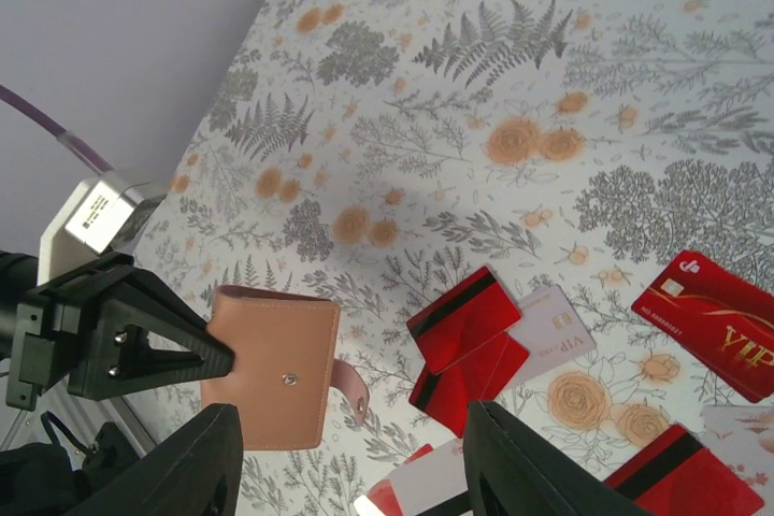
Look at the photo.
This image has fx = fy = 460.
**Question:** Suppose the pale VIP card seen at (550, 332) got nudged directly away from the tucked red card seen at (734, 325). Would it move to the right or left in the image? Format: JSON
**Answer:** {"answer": "left"}

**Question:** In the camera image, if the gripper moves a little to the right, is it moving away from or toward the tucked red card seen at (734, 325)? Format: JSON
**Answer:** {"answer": "toward"}

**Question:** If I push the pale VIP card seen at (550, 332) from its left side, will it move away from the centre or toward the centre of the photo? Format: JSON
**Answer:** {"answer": "away from the centre"}

